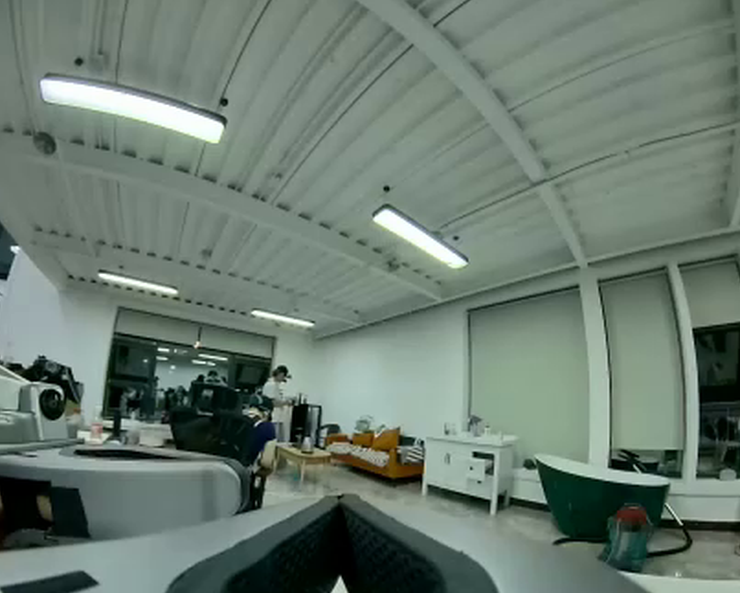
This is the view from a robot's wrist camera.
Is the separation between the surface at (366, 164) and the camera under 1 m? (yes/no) no
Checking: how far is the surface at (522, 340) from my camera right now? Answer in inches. approximately 136.1 in
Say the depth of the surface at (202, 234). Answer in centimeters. approximately 311.2 cm
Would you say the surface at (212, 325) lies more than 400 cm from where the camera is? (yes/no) yes
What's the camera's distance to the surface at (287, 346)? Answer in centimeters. approximately 543.9 cm
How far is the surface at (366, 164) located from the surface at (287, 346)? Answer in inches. approximately 163.0 in
